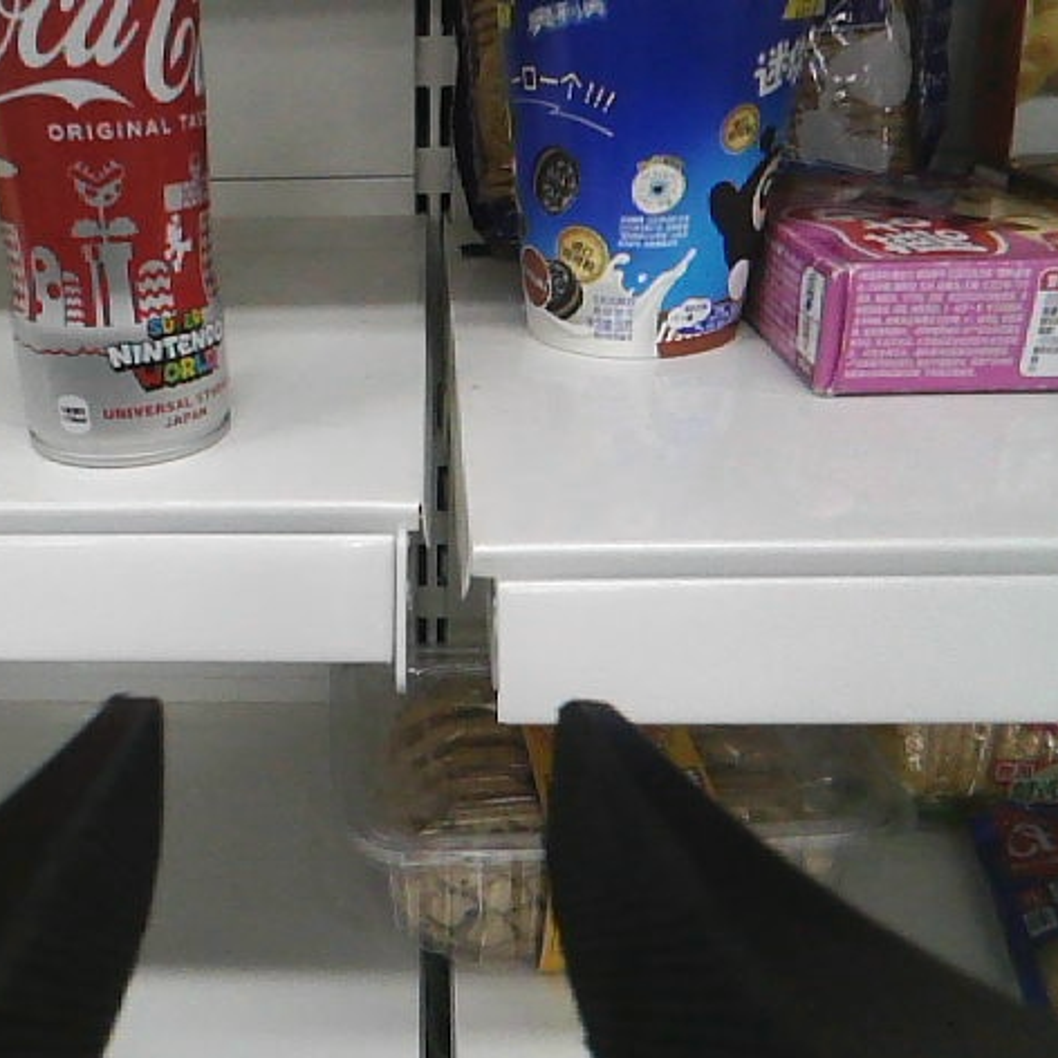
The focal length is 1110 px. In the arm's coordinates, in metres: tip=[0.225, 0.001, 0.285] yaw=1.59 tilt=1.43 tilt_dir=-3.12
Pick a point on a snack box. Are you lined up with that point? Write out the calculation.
Snack box: at (899, 285)
Where the gripper would land, going straight down: (373, 968)
Error right in the picture ≈ 0.135 m
Error up in the picture ≈ 0.180 m
Picture right, in the arm's axes = (cos(yaw), sin(yaw)) = (cos(1.59), sin(1.59)) = (-0.019, 1.000)
Picture up, in the arm's axes = (-sin(yaw), cos(yaw)) = (-1.000, -0.019)
Move = error right × picture right + error up × picture up = 0.135 × (-0.019, 1.000) + 0.180 × (-1.000, -0.019) = (-0.183, 0.132) m
Goal = tip + move = (0.225, 0.001) + (-0.183, 0.132) = (0.042, 0.133) m
Length of the move = √((-0.183)² + 0.132²) = 0.226 m
Lined up (within 0.02 m)? 0.226 ≥ 0.02, so no
